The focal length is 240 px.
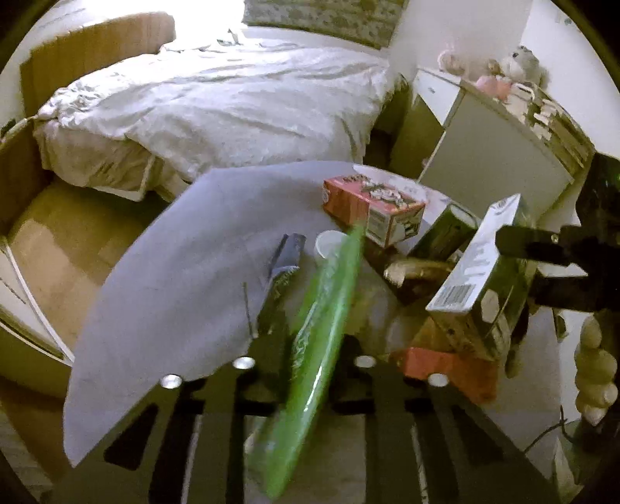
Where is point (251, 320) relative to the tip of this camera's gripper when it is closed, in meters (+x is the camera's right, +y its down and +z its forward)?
(-0.038, 0.008, 0.031)

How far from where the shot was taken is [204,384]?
2.69 inches

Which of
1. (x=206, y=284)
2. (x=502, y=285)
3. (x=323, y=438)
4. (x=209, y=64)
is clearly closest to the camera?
(x=502, y=285)

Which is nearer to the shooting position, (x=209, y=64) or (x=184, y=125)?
(x=184, y=125)

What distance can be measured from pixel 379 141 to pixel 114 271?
6.205 feet

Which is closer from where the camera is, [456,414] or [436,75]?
[456,414]

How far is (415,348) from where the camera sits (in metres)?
0.12

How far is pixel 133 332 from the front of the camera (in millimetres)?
128

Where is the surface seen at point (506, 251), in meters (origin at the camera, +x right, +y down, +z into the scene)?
(0.113, -0.004, 0.099)

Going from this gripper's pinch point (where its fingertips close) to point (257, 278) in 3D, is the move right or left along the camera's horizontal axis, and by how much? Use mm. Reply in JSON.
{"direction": "left", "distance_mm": 37}

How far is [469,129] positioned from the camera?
21.37 inches

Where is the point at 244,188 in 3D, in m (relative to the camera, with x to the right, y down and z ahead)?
(-0.061, -0.070, 0.225)

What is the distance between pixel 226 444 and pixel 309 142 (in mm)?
485

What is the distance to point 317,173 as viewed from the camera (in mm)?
267

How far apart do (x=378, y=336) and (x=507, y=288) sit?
0.342ft

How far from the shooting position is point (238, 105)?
0.48 m

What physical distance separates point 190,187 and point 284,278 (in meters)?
0.14

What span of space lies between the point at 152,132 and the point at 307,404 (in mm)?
626

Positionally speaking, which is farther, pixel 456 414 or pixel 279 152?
pixel 279 152

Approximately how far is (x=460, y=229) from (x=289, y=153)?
1.127 feet

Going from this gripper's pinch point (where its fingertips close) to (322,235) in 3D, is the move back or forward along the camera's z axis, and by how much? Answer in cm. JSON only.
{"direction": "forward", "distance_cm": 7.9}

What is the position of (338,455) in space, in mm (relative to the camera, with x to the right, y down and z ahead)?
(21, 128, 116)

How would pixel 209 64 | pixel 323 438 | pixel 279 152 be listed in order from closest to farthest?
1. pixel 323 438
2. pixel 279 152
3. pixel 209 64

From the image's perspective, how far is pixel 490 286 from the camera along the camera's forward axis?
0.10 metres

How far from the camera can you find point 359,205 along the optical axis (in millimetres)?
199

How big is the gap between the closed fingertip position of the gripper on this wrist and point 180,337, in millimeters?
86

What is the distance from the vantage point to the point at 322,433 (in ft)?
0.41
